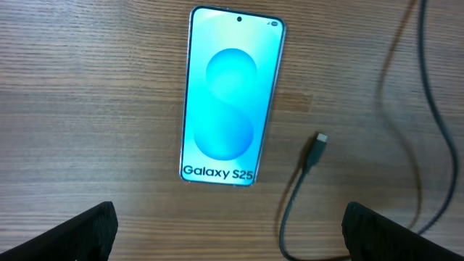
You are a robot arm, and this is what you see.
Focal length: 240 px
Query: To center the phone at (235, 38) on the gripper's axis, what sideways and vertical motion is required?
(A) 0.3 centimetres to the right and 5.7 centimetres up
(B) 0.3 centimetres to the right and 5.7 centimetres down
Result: (A) 0.3 centimetres to the right and 5.7 centimetres up
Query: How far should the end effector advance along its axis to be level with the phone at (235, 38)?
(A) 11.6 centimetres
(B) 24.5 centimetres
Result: (A) 11.6 centimetres
